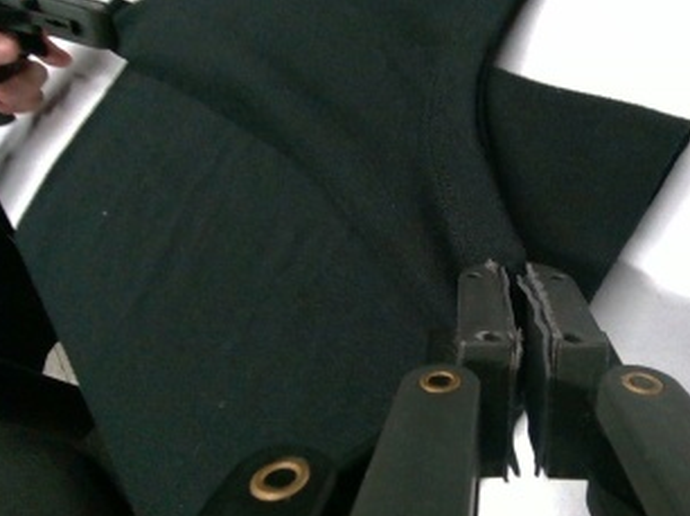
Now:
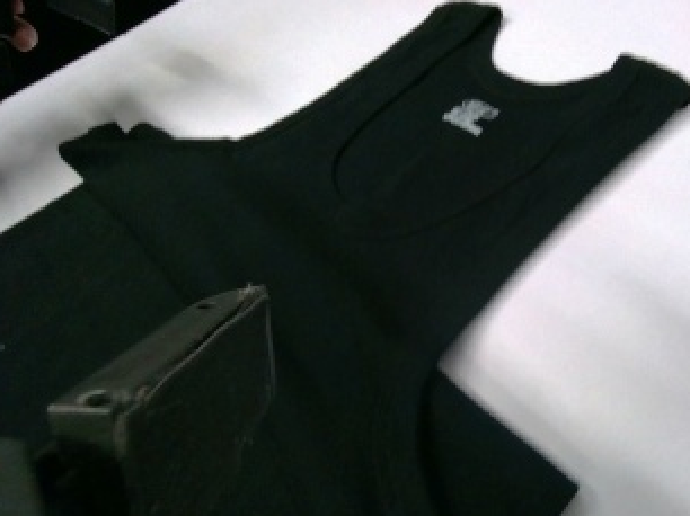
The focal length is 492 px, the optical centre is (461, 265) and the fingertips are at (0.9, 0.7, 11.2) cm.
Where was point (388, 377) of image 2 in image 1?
[436, 89]
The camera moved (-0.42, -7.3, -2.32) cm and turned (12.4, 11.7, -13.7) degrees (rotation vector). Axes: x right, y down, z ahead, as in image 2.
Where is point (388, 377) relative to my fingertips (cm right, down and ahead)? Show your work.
Same point in image 1: (436, 89)
Lens distortion: small
Without the rotation = (436, 89) rotated by (-12.4, -11.7, 13.7) degrees = (367, 186)
Disparity in y = 186 - 377 = -191 px
Pixels from centre = 186 - 265 = -79 px
Depth = (focal length × move down - pixels from centre × move ahead) / disparity = (492 × (-7.3) - (-79) × (-2.32)) / (-191) = (-3591.6 - 183.28) / (-191) = -3774.88 / (-191) = 19.8 cm
Right of the camera = (x - centre x) × depth / focal length = (388 - 461) × 19.8 / 492 = -2.9 cm
Down from the camera = (y - centre y) × depth / focal length = (377 - 265) × 19.8 / 492 = 4.5 cm
Offset = (right, down, depth) - fingertips = (-2.9, 4.5, 19.8) - (0.9, 0.7, 11.2) = (-3.8, 3.8, 8.6) cm
Would the fingertips close on that exact spot? no
